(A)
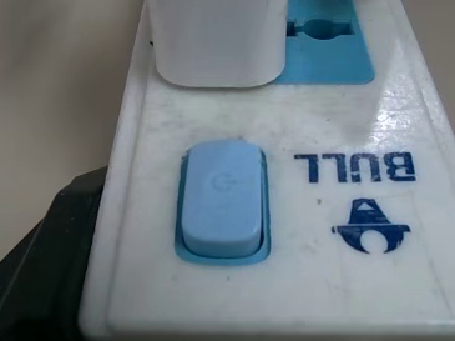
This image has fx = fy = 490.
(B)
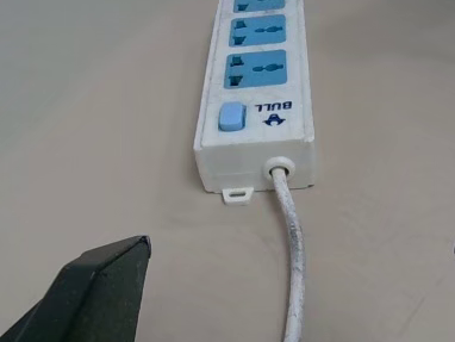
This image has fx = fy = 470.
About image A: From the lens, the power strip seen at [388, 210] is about 0.072 meters away.
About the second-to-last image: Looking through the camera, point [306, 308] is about 0.064 meters away.
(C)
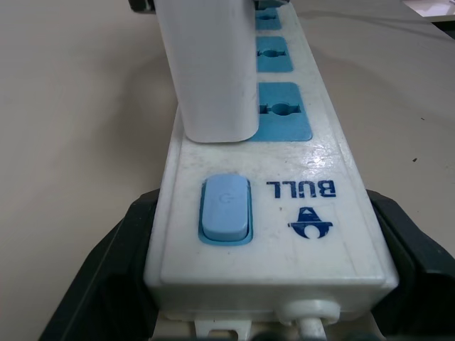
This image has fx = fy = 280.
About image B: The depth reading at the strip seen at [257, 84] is 0.235 meters.
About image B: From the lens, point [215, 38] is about 0.275 meters away.
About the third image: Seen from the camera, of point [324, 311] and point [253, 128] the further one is point [253, 128].
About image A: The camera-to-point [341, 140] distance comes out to 0.081 meters.
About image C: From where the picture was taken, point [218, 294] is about 0.064 meters away.
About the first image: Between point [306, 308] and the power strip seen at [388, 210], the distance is 0.020 meters.
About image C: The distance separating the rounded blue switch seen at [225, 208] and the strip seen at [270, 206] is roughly 0.012 meters.
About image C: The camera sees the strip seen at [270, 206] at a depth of 0.072 meters.
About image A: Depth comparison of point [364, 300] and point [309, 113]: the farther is point [309, 113].
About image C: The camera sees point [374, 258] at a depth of 0.063 meters.
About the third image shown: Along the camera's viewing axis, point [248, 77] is 0.073 meters out.
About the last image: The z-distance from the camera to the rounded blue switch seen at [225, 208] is 0.068 meters.
